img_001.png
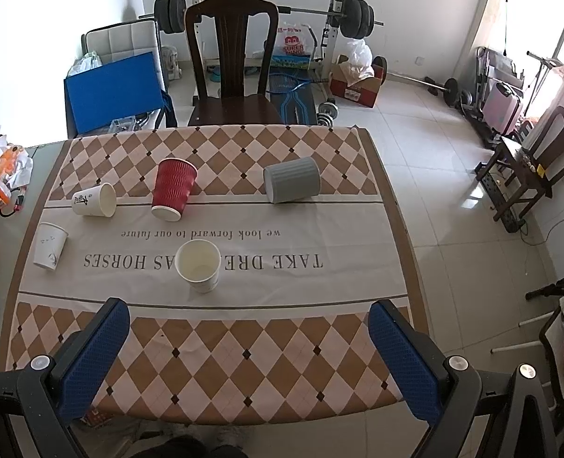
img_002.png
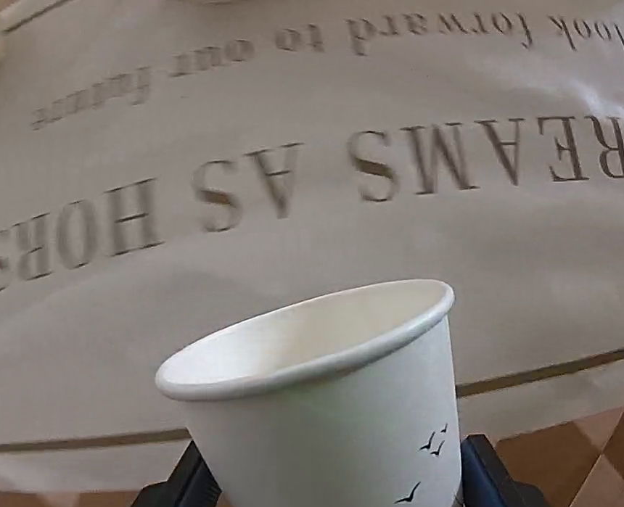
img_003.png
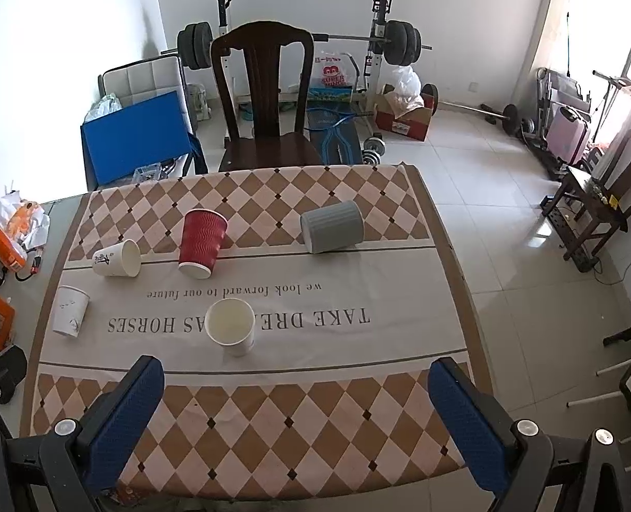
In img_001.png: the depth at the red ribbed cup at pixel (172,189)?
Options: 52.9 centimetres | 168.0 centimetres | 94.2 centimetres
52.9 centimetres
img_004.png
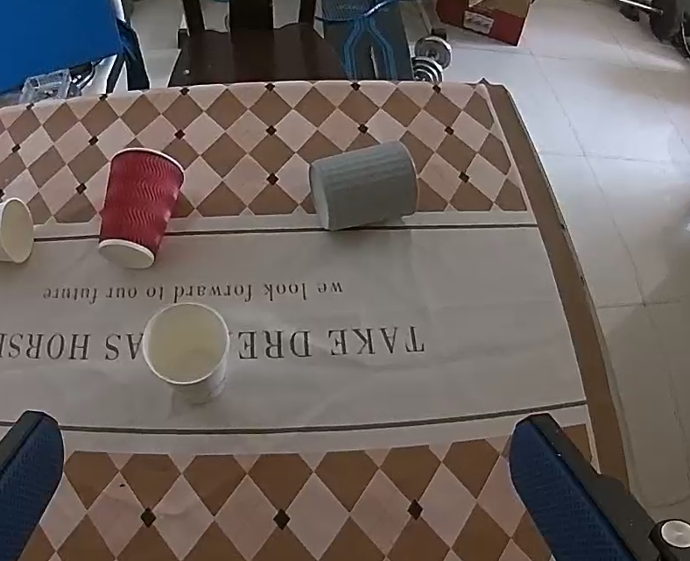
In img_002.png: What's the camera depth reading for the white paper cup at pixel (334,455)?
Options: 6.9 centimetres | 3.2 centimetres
6.9 centimetres
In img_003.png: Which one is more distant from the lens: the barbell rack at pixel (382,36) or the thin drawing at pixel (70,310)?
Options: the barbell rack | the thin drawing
the barbell rack
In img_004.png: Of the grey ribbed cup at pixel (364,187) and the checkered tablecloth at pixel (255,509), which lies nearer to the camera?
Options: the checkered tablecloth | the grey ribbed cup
the checkered tablecloth
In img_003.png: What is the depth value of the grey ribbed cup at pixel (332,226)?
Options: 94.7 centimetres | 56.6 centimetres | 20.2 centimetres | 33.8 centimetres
56.6 centimetres
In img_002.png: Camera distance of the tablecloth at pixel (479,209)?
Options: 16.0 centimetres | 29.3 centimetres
16.0 centimetres
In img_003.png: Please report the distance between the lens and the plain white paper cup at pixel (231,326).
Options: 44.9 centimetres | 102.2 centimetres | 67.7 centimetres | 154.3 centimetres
44.9 centimetres
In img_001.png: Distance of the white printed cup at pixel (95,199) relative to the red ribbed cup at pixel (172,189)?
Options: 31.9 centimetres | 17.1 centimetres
17.1 centimetres
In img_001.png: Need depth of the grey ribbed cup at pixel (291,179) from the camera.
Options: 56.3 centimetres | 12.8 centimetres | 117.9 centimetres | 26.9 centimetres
56.3 centimetres
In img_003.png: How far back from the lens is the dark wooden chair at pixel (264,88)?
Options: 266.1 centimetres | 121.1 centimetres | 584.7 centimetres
121.1 centimetres
